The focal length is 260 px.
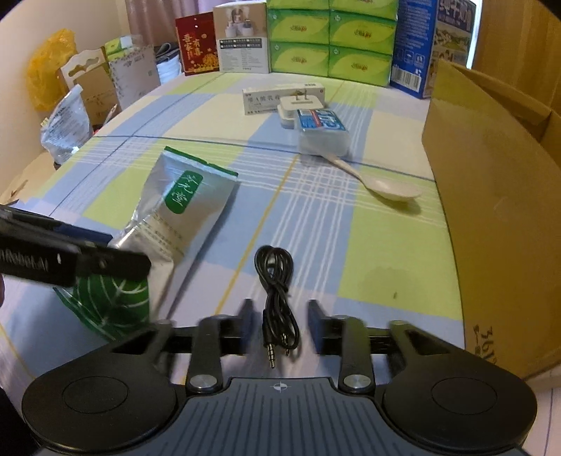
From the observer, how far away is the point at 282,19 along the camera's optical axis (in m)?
0.395

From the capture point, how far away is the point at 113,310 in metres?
0.141

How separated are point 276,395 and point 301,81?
55.5 centimetres

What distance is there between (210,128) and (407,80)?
41.0 centimetres

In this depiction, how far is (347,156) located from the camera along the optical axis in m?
0.289

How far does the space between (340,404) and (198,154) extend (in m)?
0.315

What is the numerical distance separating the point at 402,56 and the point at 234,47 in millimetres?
367

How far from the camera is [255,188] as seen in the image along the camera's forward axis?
0.258 metres

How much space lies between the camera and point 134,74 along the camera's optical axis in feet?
2.985

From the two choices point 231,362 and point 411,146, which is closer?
point 231,362

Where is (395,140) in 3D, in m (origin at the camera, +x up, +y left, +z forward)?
(0.140, -0.158, 0.316)

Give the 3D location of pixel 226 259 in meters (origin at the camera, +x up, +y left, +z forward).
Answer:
(-0.013, 0.042, 0.204)

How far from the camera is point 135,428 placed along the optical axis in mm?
37

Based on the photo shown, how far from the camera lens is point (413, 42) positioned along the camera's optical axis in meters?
0.351

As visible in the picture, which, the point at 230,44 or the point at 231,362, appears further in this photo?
the point at 230,44

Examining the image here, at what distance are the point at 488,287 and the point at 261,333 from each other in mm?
151

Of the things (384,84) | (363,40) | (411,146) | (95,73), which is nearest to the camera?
(411,146)

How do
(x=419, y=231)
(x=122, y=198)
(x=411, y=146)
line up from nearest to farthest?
1. (x=419, y=231)
2. (x=122, y=198)
3. (x=411, y=146)

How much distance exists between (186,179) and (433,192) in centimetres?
25.0

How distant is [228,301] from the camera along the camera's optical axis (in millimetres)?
180

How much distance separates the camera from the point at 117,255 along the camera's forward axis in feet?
0.438

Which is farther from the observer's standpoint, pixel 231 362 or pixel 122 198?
pixel 122 198

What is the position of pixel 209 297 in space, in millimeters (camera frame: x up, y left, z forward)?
(-40, 51, 182)
